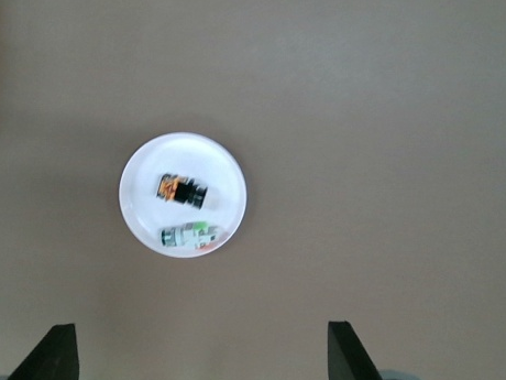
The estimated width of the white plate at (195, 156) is 0.183 metres.
